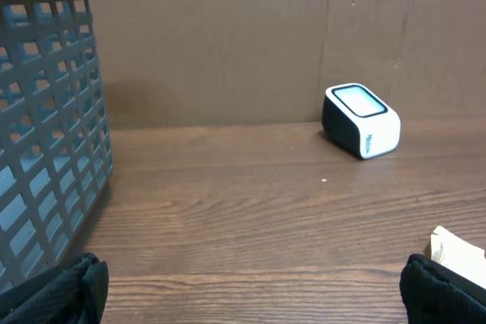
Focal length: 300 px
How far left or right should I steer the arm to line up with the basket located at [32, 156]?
left by 165 mm

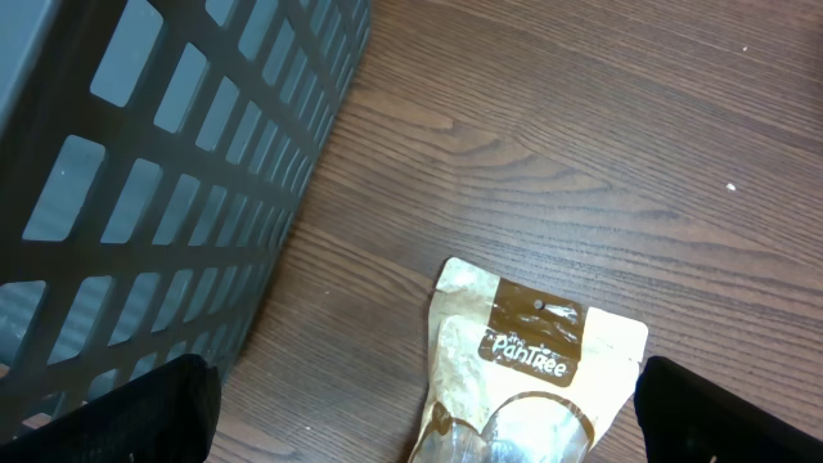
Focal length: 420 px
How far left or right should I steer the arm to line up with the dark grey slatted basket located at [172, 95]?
left by 71 mm

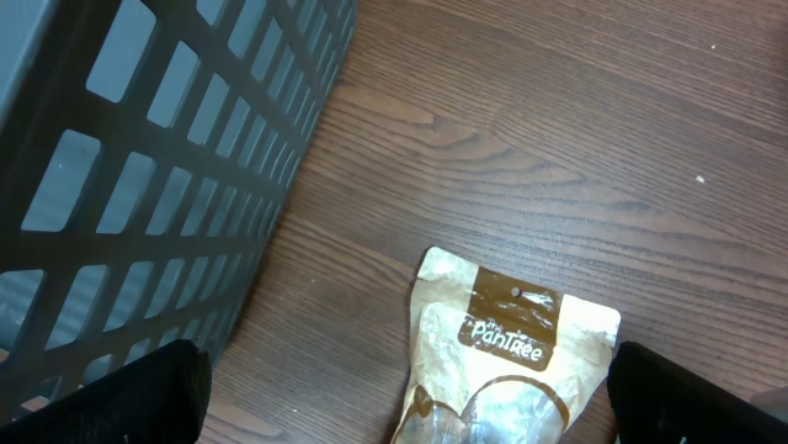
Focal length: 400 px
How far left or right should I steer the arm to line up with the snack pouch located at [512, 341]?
right by 88 mm

